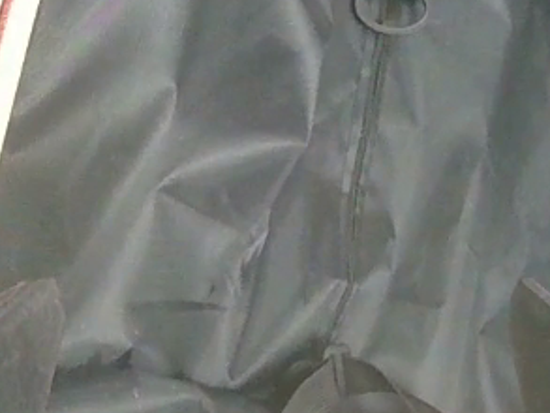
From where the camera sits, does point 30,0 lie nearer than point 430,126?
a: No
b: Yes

b

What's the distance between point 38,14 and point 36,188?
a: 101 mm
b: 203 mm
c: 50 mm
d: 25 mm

c

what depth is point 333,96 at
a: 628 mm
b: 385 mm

b

